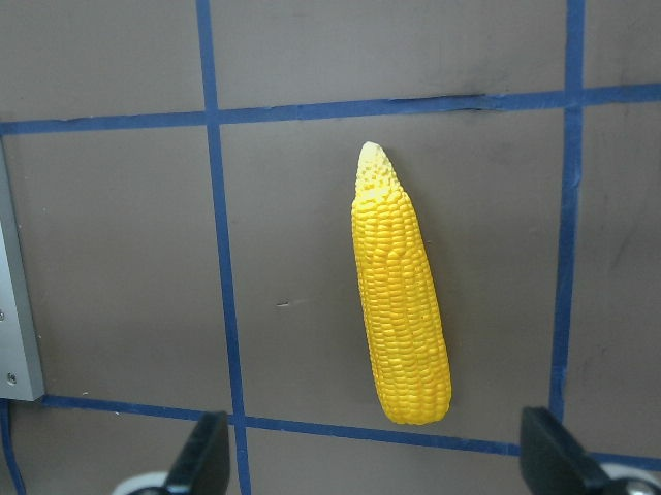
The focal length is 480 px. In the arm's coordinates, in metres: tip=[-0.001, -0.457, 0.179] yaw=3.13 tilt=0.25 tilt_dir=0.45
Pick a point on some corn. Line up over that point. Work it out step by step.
Corn: pixel (396, 284)
Going straight down, the gripper lands at: (403, 296)
Gap right in the image ≈ -0.005 m
Gap up in the image ≈ 0.008 m
Image right, in the arm's axes = (cos(yaw), sin(yaw)) = (cos(3.13), sin(3.13)) = (-1.000, 0.012)
Image up, in the arm's axes = (-sin(yaw), cos(yaw)) = (-0.012, -1.000)
Move = gap right × image right + gap up × image up = -0.005 × (-1.000, 0.012) + 0.008 × (-0.012, -1.000) = (0.005, -0.008) m
New position = tip + move = (-0.001, -0.457) + (0.005, -0.008) = (0.004, -0.465) m
Distance to move = √(0.005² + (-0.008)²) = 0.009 m
Lined up to begin with (within 0.02 m)? 0.009 < 0.02, so yes
